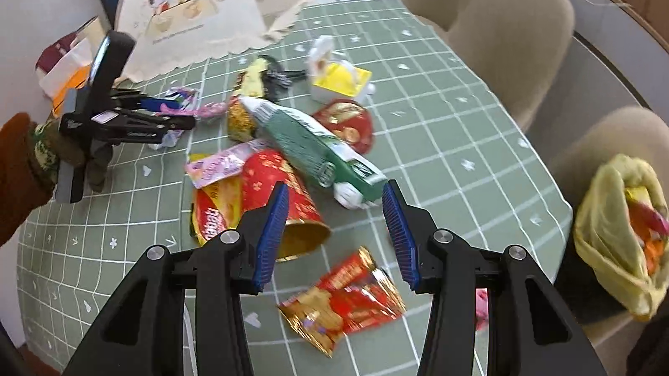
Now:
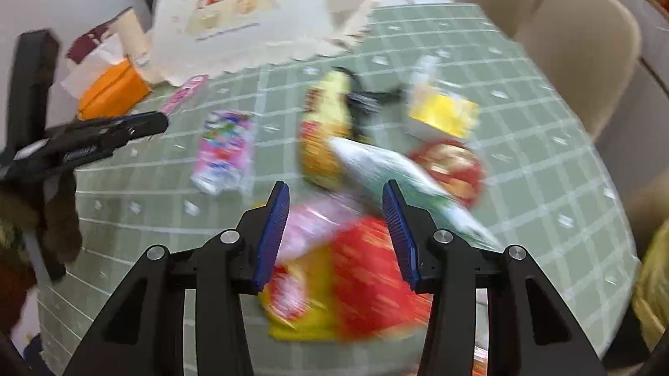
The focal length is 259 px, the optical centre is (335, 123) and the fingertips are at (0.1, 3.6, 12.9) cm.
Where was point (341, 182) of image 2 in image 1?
[253, 132]
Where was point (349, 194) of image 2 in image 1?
[258, 140]
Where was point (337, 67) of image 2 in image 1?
[262, 55]
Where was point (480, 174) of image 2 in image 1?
[373, 124]
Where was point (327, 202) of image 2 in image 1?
[244, 147]
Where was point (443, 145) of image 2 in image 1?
[339, 103]
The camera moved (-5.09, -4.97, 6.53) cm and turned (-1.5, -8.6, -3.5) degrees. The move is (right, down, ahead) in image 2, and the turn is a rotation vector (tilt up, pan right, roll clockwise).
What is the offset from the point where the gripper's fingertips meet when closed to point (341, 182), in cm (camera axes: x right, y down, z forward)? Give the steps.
Same point in image 1: (253, 132)
Lens distortion: small
Corrected for the turn = (253, 132) rotated by (1.5, 8.6, 3.5) degrees = (294, 121)
Parallax in y = 121 - 182 = -61 px
Pixels from centre = 121 - 123 = -2 px
Depth = (focal length * move down - pixels from centre * move ahead) / parallax = (259 * (-4.97) - (-2) * 6.53) / (-61) = (-1287.23 - (-13.06)) / (-61) = -1274.17 / (-61) = 20.9 cm
Right of the camera = (x - centre x) * depth / focal length = (341 - 335) * 20.9 / 259 = 0.5 cm
Down from the camera = (y - centre y) * depth / focal length = (182 - 123) * 20.9 / 259 = 4.8 cm
From the fingertips = (right, down, depth) - fingertips = (0.5, 4.8, 20.9) - (0.1, 3.6, 12.9) = (0.4, 1.2, 8.0) cm
Between the fingers? no
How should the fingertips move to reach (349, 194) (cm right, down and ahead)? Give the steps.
Same point in image 1: (258, 140)
Lens distortion: small
Corrected for the turn = (258, 140) rotated by (1.5, 8.6, 3.5) degrees = (298, 129)
Parallax in y = 129 - 194 = -65 px
Pixels from centre = 129 - 123 = 6 px
Depth = (focal length * move down - pixels from centre * move ahead) / parallax = (259 * (-4.97) - 6 * 6.53) / (-65) = (-1287.23 - 39.18) / (-65) = -1326.41 / (-65) = 20.4 cm
Right of the camera: about 1.2 cm
Down from the camera: about 5.8 cm
From the fingertips = (right, down, depth) - fingertips = (1.2, 5.8, 20.4) - (0.1, 3.6, 12.9) = (1.1, 2.2, 7.5) cm
Between the fingers? no
